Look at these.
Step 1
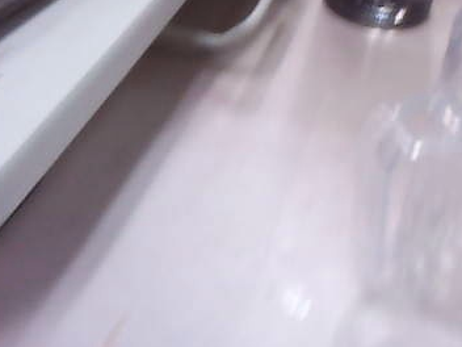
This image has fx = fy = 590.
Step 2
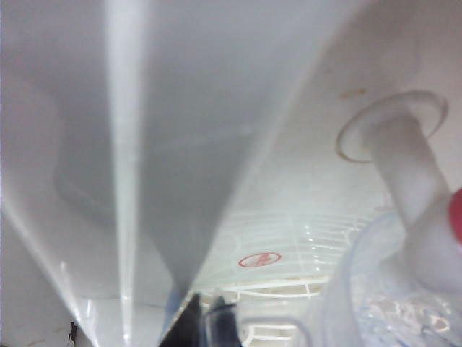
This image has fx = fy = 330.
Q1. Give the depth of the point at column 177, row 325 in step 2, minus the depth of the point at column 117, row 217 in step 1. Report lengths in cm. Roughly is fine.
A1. -17 centimeters

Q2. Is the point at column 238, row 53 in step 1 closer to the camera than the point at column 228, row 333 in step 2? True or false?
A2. false

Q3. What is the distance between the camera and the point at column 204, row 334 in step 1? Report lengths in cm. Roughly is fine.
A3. 22 centimeters

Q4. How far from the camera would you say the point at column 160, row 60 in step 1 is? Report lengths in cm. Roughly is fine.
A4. 34 centimeters

